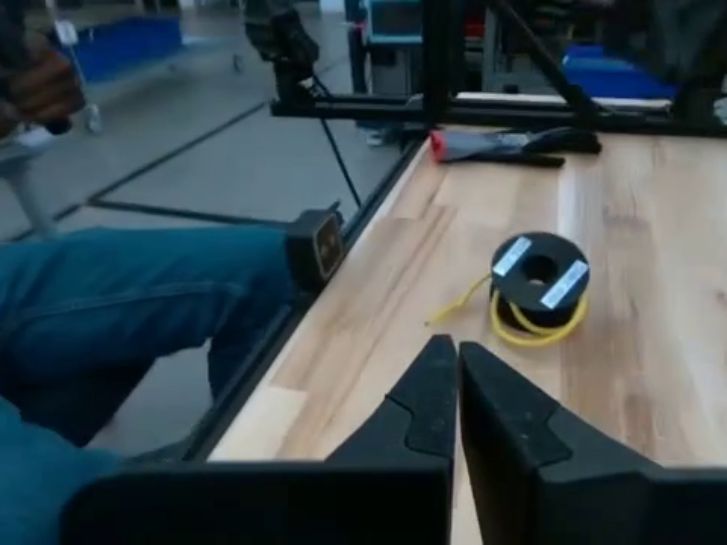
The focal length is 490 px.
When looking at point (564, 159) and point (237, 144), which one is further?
point (237, 144)

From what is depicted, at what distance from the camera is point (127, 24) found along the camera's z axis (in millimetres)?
4024

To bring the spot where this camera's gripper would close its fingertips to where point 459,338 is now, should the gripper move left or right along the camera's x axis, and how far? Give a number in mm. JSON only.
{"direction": "right", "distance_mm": 48}

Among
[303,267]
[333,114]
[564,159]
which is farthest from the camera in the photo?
[333,114]

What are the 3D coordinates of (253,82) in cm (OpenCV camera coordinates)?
(-90.9, -159.2, 421.1)

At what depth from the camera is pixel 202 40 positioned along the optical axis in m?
4.81

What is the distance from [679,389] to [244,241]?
0.55 meters

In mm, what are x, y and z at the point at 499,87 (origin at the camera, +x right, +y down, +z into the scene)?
(717, -980, 2531)

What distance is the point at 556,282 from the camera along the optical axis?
326 millimetres

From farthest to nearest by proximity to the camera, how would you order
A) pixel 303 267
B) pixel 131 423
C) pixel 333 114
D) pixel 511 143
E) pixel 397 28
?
pixel 397 28 > pixel 131 423 > pixel 333 114 > pixel 511 143 > pixel 303 267

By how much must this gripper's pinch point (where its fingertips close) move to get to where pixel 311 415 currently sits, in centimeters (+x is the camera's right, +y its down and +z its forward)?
(-5.3, 6.9, 19.7)

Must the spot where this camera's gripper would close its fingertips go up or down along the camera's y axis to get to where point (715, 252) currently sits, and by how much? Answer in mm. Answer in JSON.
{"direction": "up", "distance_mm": 37}

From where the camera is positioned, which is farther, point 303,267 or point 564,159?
point 564,159

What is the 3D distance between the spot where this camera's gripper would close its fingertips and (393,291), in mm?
294

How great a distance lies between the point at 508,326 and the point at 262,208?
6.648 ft

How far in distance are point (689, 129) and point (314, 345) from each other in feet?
1.99

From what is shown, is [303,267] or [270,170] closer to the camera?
[303,267]

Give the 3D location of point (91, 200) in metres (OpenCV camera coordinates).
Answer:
(-1.307, -0.348, 2.499)

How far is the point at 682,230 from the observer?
437mm

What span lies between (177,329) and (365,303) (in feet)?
1.25

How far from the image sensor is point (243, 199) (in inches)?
93.69

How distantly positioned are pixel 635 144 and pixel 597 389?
0.46 metres

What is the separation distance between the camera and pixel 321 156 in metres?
2.74

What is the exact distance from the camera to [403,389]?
0.257 ft

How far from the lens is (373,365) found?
33.3cm

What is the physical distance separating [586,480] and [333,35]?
175.81 inches

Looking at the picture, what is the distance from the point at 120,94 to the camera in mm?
4146
